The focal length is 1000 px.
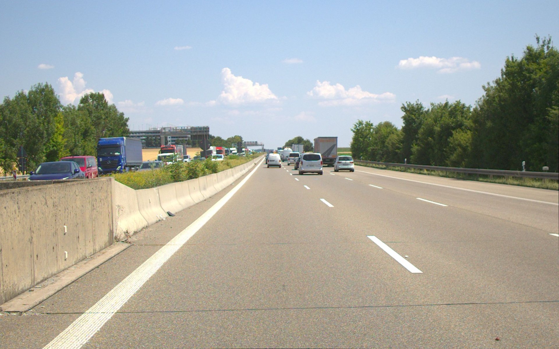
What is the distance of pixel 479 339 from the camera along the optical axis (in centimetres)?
851

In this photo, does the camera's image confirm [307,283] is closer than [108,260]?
Yes

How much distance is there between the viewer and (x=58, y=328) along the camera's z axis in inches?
353

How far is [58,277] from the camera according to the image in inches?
473

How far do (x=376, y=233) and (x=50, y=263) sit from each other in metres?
9.69

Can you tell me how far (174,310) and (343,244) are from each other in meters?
7.86

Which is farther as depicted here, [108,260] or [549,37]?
[549,37]

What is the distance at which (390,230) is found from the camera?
2119 cm

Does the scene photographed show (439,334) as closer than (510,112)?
Yes

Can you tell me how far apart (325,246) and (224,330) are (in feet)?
27.8

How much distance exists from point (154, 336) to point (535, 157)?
5863 cm

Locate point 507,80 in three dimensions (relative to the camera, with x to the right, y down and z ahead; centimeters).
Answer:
(1710, -668, 7416)

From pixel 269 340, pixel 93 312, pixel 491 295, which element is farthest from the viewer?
pixel 491 295

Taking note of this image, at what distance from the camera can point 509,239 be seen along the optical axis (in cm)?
1889

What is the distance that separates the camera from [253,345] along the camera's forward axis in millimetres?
8159

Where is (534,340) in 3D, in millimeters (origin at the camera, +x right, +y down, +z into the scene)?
(2185, 1430, 8470)

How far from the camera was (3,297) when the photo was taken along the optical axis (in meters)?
9.71

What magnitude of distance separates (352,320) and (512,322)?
1.50 meters

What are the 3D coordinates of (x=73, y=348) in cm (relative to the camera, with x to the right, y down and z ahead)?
(-165, 142, 805)

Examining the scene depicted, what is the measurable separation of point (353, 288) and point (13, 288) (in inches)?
156

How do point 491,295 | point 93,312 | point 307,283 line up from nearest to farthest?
point 93,312, point 491,295, point 307,283

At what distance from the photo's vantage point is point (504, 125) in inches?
2762

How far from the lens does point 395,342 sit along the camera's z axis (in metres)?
8.30
